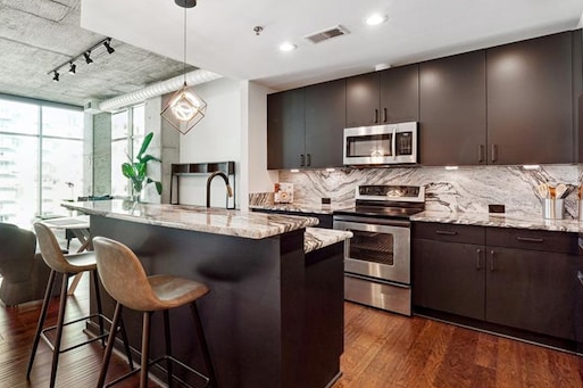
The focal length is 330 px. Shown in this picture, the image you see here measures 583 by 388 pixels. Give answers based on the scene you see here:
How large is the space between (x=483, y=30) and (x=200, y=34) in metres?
2.37

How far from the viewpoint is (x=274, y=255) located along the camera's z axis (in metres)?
1.52

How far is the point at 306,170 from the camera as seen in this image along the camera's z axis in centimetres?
452

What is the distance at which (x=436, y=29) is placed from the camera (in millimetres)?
2787

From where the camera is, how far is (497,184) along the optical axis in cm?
337

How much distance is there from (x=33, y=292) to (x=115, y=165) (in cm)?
422

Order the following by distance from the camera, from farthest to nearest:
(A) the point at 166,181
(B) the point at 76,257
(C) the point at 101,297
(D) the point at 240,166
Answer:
(A) the point at 166,181 > (D) the point at 240,166 > (C) the point at 101,297 > (B) the point at 76,257

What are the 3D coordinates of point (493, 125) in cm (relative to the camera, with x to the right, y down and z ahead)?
(178, -61, 306)

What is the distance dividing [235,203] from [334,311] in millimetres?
2854

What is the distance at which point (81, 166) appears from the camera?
7446 millimetres

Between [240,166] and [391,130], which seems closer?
[391,130]

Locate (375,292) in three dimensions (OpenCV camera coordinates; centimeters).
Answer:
(82, 97, 336)

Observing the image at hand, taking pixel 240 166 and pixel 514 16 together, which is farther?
pixel 240 166

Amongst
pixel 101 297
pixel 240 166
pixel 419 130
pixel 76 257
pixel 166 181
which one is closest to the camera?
pixel 76 257

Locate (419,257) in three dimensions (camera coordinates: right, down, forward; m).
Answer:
(1.17, 0.58, 3.15)

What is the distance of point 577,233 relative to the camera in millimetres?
2505

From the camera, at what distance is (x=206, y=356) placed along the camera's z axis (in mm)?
1607

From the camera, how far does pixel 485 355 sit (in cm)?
255

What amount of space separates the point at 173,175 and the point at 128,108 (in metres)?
2.08

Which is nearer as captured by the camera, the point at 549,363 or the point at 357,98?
the point at 549,363

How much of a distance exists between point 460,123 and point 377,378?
2.34m

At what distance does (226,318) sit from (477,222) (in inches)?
88.1

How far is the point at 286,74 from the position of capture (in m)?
3.98
